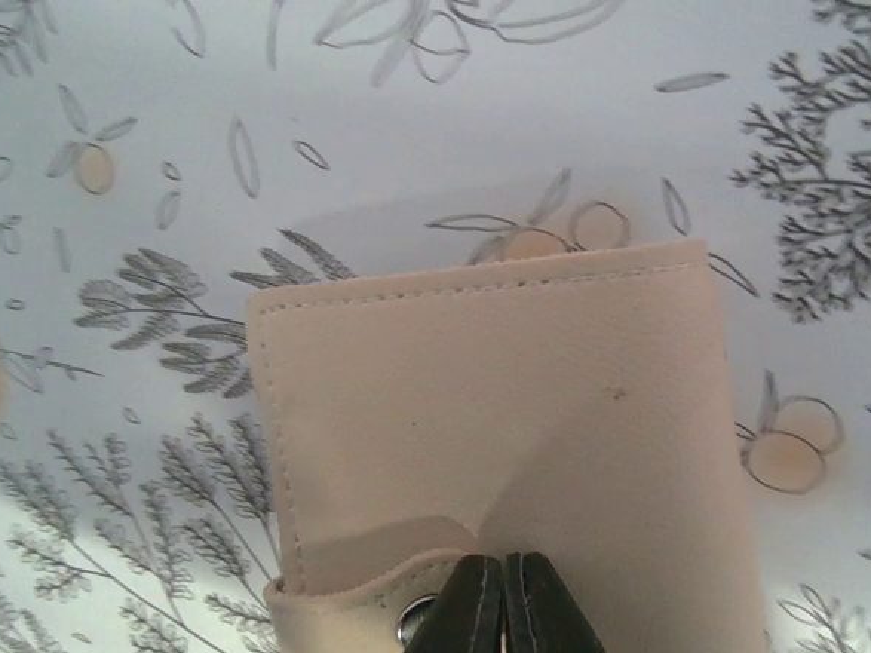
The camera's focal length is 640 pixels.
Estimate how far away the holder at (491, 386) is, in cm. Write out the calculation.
Physical span ≈ 7.2 cm
Opposite edges: (278, 515), (741, 475)
Span in the image = √((741 - 278)² + (515 - 475)²) = 465 px
Depth = focal length × physical span / span in the image = 640 × 7.2 / 465 = 9.9 cm
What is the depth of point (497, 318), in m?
0.091
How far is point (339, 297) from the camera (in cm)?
9.8
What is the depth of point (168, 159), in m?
0.116
